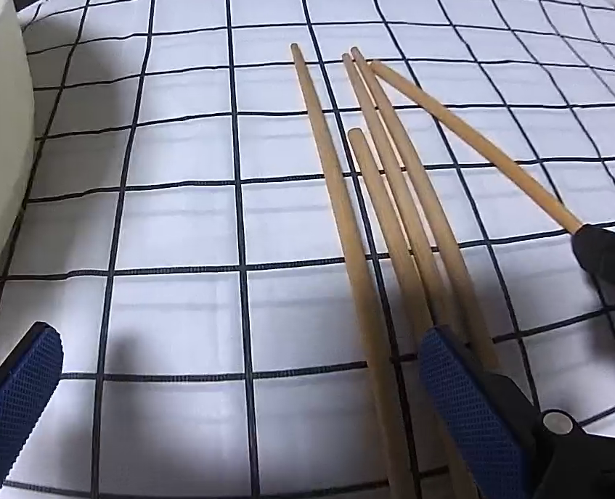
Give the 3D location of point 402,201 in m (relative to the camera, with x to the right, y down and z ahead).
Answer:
(0.037, -0.018, 0.170)

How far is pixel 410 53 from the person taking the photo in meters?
0.228

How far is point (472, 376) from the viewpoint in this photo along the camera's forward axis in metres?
0.092

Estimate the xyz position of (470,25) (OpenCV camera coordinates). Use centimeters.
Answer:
(11.1, -14.0, 25.0)

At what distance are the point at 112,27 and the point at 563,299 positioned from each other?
274 millimetres

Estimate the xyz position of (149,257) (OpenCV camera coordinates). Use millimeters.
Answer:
(-56, 3, 153)

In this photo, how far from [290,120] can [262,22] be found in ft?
0.284

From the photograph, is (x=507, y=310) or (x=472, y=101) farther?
(x=472, y=101)

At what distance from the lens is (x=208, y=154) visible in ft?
0.590

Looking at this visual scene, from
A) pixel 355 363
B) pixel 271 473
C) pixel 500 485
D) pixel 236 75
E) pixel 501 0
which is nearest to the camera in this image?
pixel 500 485

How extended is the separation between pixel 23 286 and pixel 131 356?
0.175 ft

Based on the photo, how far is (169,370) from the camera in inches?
5.19

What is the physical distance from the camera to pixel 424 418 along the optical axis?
0.425 feet

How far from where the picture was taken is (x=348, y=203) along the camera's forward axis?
0.560ft

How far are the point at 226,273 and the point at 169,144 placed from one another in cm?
6.8

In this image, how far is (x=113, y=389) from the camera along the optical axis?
4.96 inches

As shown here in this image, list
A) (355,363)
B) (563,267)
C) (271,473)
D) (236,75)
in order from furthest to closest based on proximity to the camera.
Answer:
(236,75) > (563,267) > (355,363) > (271,473)

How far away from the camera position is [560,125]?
0.206 metres

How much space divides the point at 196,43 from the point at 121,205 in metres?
0.115

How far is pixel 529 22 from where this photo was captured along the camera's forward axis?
0.261 metres

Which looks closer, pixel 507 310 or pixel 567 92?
pixel 507 310

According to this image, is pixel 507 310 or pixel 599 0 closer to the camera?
pixel 507 310
